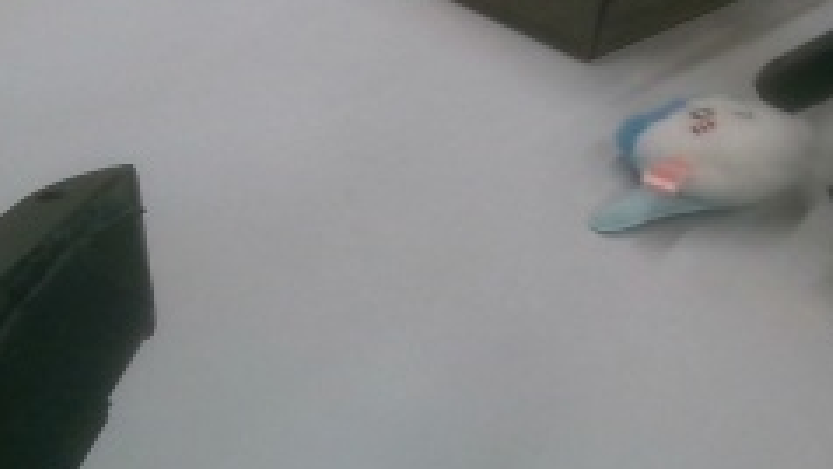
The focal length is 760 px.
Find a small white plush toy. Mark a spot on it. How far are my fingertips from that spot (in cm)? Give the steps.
Where the fingertips would meet: at (485, 197), depth ≈ 11.4 cm
Small white plush toy: at (715, 152), depth ≈ 25.6 cm
Forward = object depth - fingertip depth = 25.6 - 11.4 = 14.2 cm
Right of the fingertips ≈ 9.0 cm
Down from the fingertips ≈ -0.6 cm
Straight-line distance = √(forward² + right² + down²) = √(14.2² + 9.0² + (-0.6)²) = 16.8 cm
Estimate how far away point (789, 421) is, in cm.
19.6
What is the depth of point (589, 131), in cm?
31.2
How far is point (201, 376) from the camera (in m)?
0.19
